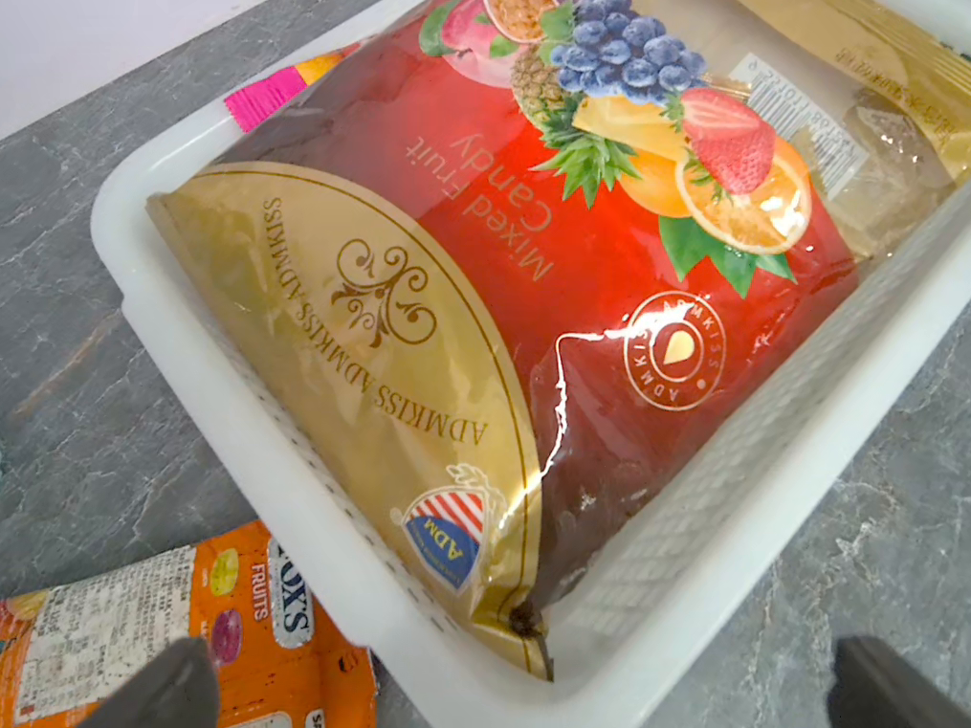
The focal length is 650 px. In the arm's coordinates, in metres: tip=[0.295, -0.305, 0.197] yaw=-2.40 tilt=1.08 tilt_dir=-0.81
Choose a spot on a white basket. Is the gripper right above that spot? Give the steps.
White basket: at (654, 598)
Spot straight below the gripper: (527, 718)
Gap right in the picture ≈ 0.036 m
Gap up in the picture ≈ 0.028 m
Picture right, in the arm's axes = (cos(yaw), sin(yaw)) = (cos(-2.40), sin(-2.40)) = (-0.737, -0.675)
Picture up, in the arm's axes = (-sin(yaw), cos(yaw)) = (0.675, -0.737)
Move = gap right × picture right + gap up × picture up = 0.036 × (-0.737, -0.675) + 0.028 × (0.675, -0.737) = (-0.008, -0.045) m
New position = tip + move = (0.295, -0.305) + (-0.008, -0.045) = (0.287, -0.350) m
Distance to move = √((-0.008)² + (-0.045)²) = 0.046 m
Lined up (within 0.02 m)? 0.046 ≥ 0.02, so no
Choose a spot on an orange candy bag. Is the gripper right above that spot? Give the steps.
Orange candy bag: at (36, 654)
Spot straight below the gripper: (527, 718)
Gap right in the picture ≈ -0.187 m
Gap up in the picture ≈ 0.026 m
Picture right, in the arm's axes = (cos(yaw), sin(yaw)) = (cos(-2.40), sin(-2.40)) = (-0.737, -0.675)
Picture up, in the arm's axes = (-sin(yaw), cos(yaw)) = (0.675, -0.737)
Move = gap right × picture right + gap up × picture up = -0.187 × (-0.737, -0.675) + 0.026 × (0.675, -0.737) = (0.155, 0.107) m
New position = tip + move = (0.295, -0.305) + (0.155, 0.107) = (0.450, -0.198) m
Distance to move = √(0.155² + 0.107²) = 0.188 m
Lined up (within 0.02 m)? 0.188 ≥ 0.02, so no
